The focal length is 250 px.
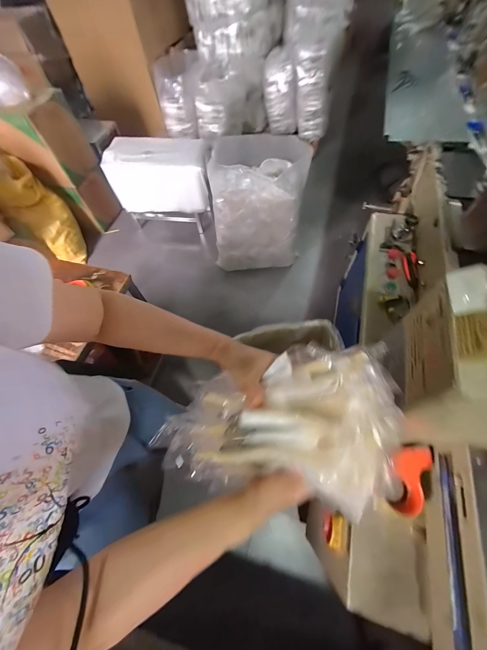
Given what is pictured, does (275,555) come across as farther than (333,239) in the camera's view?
No

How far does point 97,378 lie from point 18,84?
1.869 metres

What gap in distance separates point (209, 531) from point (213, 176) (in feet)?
4.548

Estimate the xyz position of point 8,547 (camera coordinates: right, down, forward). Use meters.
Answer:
(-0.185, 0.175, 0.194)

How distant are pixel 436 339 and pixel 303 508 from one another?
1026 millimetres

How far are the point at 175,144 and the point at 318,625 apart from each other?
2596mm

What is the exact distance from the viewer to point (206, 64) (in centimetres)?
203.4

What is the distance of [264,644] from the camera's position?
1067 millimetres

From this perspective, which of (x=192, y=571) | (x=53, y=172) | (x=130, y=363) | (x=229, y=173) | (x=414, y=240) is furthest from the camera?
(x=53, y=172)

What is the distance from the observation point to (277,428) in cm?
25.9

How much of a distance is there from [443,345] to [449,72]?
1.914 metres

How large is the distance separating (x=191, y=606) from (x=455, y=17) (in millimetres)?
3702

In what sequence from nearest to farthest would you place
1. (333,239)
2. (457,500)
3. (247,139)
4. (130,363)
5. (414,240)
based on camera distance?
(457,500), (414,240), (130,363), (247,139), (333,239)

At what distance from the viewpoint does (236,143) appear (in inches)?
53.88

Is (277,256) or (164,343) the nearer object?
(164,343)

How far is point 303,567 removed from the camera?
0.936 m

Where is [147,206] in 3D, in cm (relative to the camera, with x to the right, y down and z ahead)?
(-72.1, -88.3, 184.4)

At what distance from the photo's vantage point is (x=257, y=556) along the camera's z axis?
1.001m

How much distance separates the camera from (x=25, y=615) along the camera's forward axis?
20.1 centimetres

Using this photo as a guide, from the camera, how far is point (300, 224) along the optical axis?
160.7 cm

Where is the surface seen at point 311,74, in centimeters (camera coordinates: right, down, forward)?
(54.2, -200.6, 197.6)

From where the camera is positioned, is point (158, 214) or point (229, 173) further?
point (158, 214)

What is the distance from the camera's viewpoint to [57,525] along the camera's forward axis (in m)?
0.229
